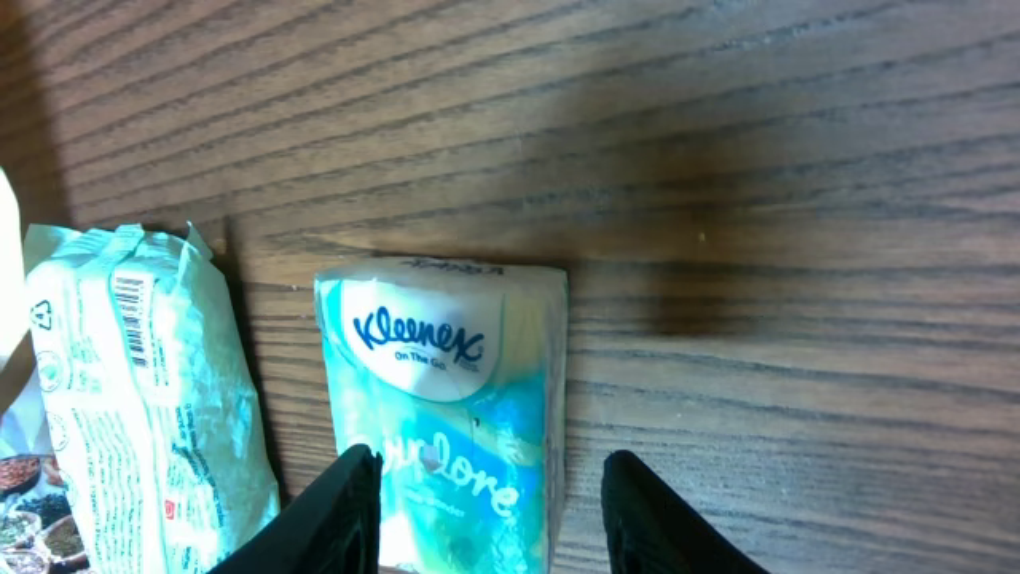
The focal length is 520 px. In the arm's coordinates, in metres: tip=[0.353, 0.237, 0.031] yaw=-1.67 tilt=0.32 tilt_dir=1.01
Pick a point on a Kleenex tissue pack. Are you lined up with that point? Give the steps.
Kleenex tissue pack: at (443, 329)
Where the gripper would land: (505, 472)
Error right in the picture: about -0.013 m
Error up in the picture: about 0.026 m
Picture right, in the arm's axes = (cos(yaw), sin(yaw)) = (cos(-1.67), sin(-1.67)) = (-0.099, -0.995)
Picture up, in the arm's axes = (-sin(yaw), cos(yaw)) = (0.995, -0.099)
Move = error right * picture right + error up * picture up = -0.013 * (-0.099, -0.995) + 0.026 * (0.995, -0.099) = (0.027, 0.010) m
Target = tip + move = (0.353, 0.237) + (0.027, 0.010) = (0.380, 0.247) m
Length of the move = sqrt(0.027^2 + 0.010^2) = 0.029 m
Lined up (within 0.02 m)? 0.029 >= 0.02, so no
